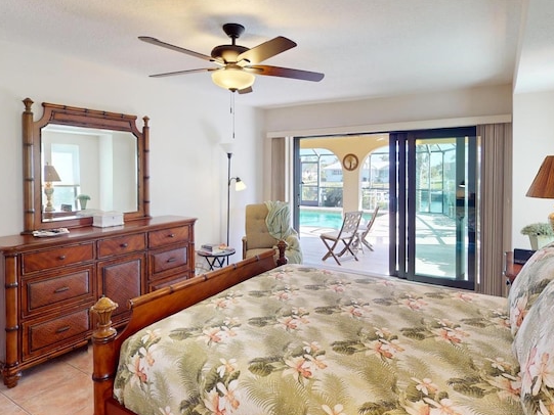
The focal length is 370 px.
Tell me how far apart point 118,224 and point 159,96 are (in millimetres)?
1494

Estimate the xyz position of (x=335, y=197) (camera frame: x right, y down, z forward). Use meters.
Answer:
(1.38, -0.23, 8.82)

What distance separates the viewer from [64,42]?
9.55 ft

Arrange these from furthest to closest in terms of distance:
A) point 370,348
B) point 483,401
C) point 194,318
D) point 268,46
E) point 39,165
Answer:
point 39,165, point 268,46, point 194,318, point 370,348, point 483,401

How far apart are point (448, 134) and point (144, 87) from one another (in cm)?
349

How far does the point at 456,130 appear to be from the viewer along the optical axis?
4.39 m

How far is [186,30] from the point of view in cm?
264

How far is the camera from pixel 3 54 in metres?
2.88

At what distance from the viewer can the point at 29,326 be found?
2.66m

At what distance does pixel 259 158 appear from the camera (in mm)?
5666

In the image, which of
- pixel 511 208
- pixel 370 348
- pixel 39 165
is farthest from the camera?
pixel 511 208

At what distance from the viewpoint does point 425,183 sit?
15.3 ft

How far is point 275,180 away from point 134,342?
4194 mm

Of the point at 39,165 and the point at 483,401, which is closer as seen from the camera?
the point at 483,401

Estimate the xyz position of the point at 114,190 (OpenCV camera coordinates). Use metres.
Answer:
(-1.58, -0.16, 3.68)

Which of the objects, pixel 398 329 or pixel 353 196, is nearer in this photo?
pixel 398 329

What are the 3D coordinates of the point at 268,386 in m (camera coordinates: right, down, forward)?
(-0.03, 0.61, 1.26)

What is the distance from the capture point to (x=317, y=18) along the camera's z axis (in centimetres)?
242

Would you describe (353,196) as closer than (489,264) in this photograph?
No

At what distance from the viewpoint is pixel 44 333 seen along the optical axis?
2.75 meters

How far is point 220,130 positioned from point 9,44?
2.43 m

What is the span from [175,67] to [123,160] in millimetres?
1054

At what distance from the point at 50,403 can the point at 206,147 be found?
3107 mm
